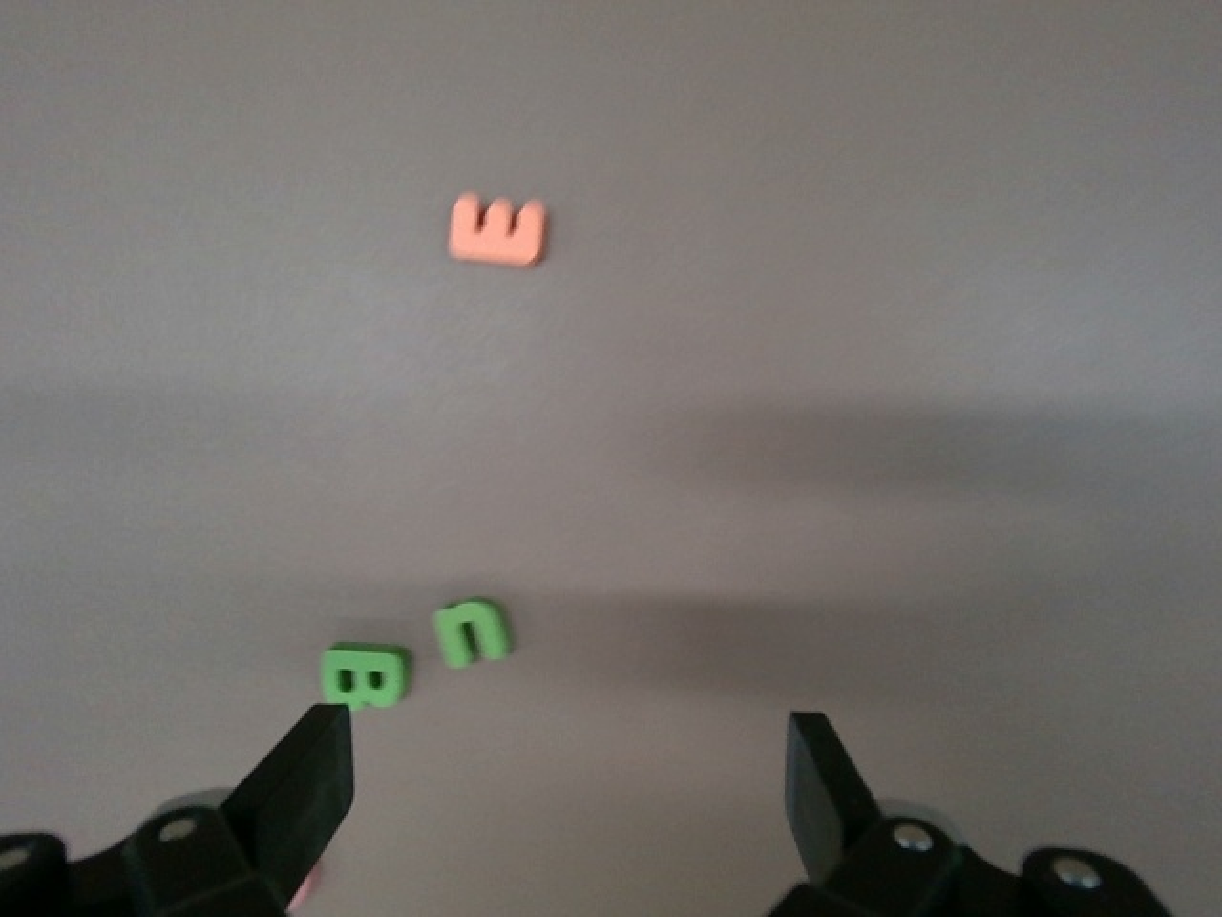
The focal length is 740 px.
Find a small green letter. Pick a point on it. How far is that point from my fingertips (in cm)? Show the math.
Where the fingertips would meet: pixel (570, 746), depth ≈ 16.4 cm
Small green letter: pixel (363, 673), depth ≈ 28.4 cm
Forward = object depth - fingertip depth = 28.4 - 16.4 = 12.0 cm
Right of the fingertips ≈ -8.7 cm
Down from the fingertips ≈ 1.7 cm
Straight-line distance = √(forward² + right² + down²) = √(12.0² + (-8.7)² + 1.7²) = 14.9 cm
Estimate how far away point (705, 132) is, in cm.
26.1
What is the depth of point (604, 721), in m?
0.288
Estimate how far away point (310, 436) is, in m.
0.282
